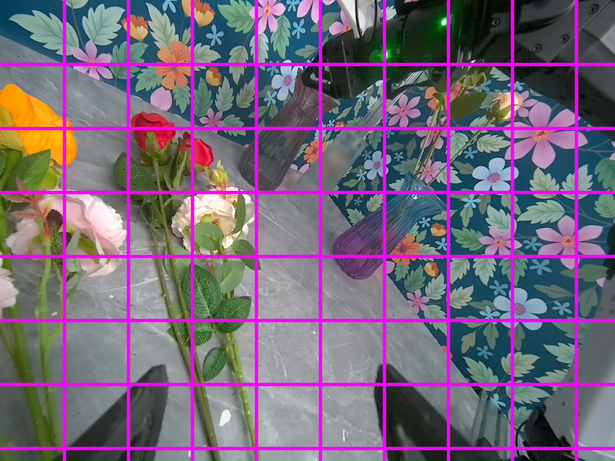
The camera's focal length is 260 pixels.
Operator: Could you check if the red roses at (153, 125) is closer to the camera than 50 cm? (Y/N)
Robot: Y
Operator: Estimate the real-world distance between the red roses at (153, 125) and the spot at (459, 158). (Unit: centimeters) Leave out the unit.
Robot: 75.5
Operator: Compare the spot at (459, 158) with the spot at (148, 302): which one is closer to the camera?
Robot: spot at (148, 302)
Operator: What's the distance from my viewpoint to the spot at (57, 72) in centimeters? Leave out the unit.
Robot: 33.8
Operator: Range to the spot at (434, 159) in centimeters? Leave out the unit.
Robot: 79.7
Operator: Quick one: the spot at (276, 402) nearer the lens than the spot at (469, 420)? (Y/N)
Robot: Y
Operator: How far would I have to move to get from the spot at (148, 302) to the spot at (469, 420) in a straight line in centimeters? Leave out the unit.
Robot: 59.2
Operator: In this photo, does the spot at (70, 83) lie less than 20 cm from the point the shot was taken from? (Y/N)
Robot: N
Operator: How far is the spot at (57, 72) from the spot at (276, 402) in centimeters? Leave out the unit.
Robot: 51.8
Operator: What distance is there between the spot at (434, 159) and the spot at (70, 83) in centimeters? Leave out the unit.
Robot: 84.3
